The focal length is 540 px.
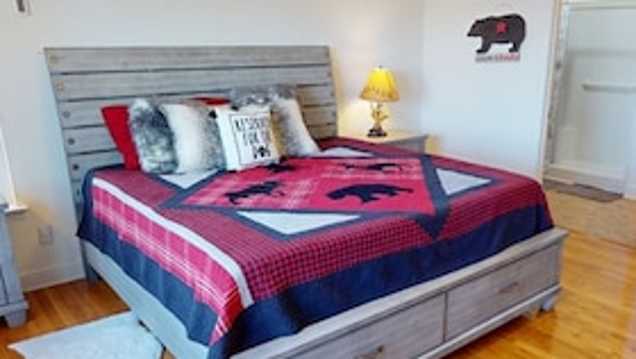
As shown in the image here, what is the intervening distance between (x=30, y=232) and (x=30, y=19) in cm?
115

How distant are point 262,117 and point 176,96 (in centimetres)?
61

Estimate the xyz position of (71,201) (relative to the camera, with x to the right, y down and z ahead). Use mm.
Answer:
(-1397, 134, 3237)

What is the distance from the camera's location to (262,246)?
184 cm

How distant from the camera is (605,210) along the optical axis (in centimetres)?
437

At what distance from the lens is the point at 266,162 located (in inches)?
120

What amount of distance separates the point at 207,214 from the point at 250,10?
1.96m

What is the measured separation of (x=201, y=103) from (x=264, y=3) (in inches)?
38.4

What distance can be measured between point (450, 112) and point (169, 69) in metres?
2.42

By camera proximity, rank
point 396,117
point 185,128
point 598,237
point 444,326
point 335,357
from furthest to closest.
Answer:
1. point 396,117
2. point 598,237
3. point 185,128
4. point 444,326
5. point 335,357

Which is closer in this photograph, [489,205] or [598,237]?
[489,205]

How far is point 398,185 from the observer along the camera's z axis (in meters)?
2.57

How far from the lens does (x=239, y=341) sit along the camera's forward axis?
5.55ft

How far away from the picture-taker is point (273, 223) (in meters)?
2.07

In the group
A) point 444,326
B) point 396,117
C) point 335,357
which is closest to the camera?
point 335,357

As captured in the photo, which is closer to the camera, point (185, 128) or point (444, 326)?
point (444, 326)

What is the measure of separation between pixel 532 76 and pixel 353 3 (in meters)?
1.47

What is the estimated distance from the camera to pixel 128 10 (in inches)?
129

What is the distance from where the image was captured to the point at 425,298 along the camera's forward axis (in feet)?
6.83

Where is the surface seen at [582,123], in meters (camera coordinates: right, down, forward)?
(2.68, -0.55, 5.26)

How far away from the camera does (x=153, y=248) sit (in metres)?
2.24

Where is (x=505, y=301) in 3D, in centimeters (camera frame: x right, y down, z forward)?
(90, 58, 248)

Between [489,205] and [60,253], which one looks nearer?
[489,205]
